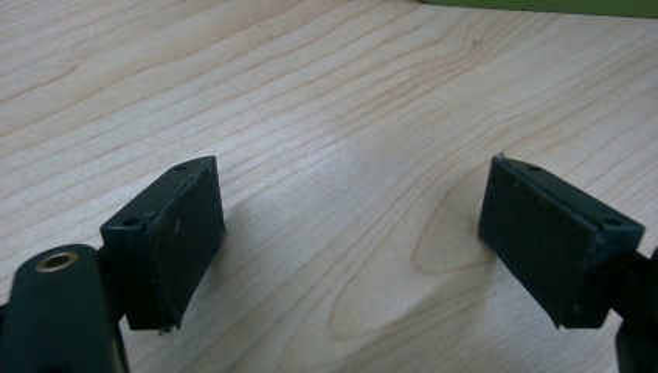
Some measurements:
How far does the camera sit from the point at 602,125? It's 124 mm away.
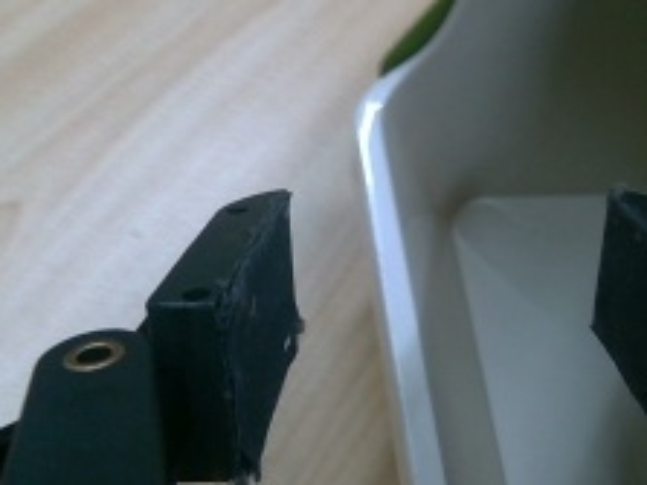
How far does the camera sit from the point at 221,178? It's 212 mm away.
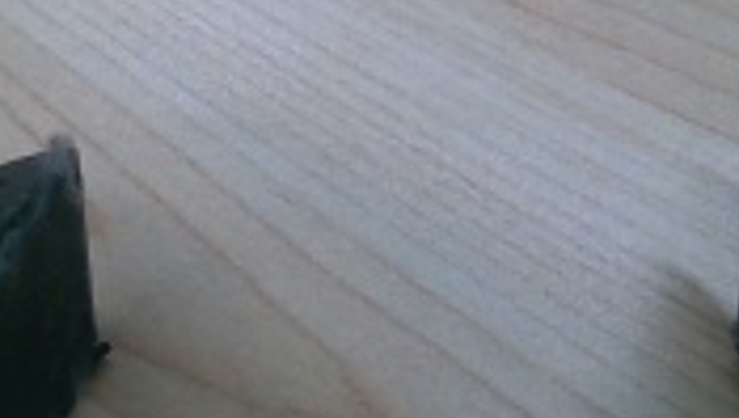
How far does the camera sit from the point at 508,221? It's 127 mm away.
